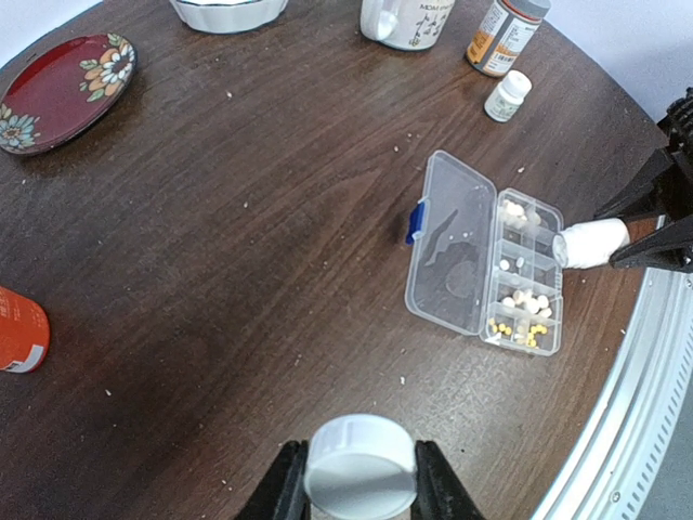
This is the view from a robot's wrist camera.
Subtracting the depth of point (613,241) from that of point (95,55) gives 1.8 inches.
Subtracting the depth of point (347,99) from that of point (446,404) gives -2.6 inches.
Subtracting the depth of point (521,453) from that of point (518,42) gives 2.8 inches.
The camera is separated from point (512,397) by 9.5 inches.
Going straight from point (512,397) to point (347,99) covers 11.0 inches.
